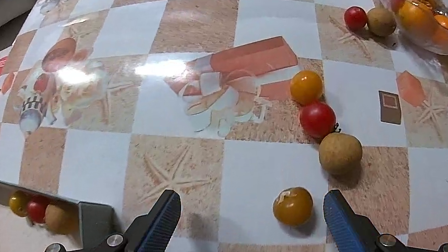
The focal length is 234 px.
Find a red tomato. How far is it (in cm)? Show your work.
Location: (318, 115)
Opposite edges: (302, 128), (334, 112)
Size in the image = √((334 - 302)² + (128 - 112)²) = 36 px
Physical size ≈ 2.2 cm
Depth = focal length · physical size / size in the image = 234 · 2.2 / 36 = 14.3 cm
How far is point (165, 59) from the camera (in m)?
0.161
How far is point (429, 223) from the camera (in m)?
0.129
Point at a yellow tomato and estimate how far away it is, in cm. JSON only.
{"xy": [293, 206], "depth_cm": 11.8}
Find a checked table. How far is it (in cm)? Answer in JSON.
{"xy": [197, 24], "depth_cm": 17.0}
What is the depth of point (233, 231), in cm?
12.9
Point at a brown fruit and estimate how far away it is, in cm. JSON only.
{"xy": [340, 153], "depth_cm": 12.1}
